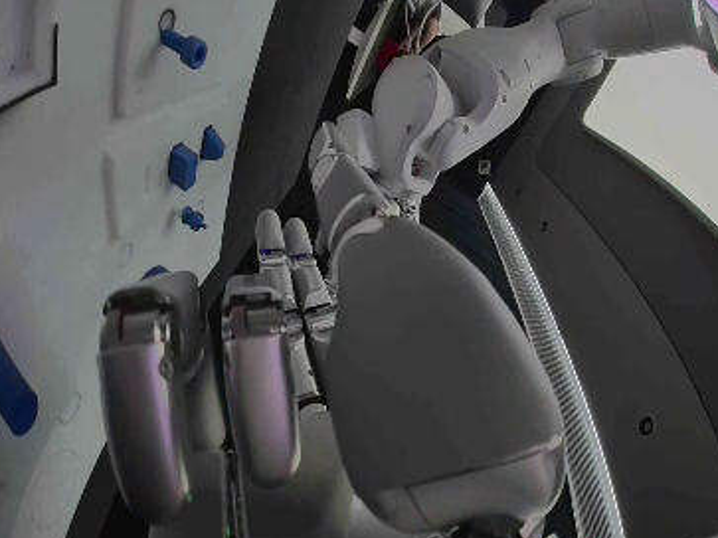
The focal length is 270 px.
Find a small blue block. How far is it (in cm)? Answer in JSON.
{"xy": [182, 161], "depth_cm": 15.2}
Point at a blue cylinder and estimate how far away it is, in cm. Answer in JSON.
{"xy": [192, 52], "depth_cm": 10.1}
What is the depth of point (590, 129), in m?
1.50
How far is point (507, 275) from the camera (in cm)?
210.2
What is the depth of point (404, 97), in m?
0.23
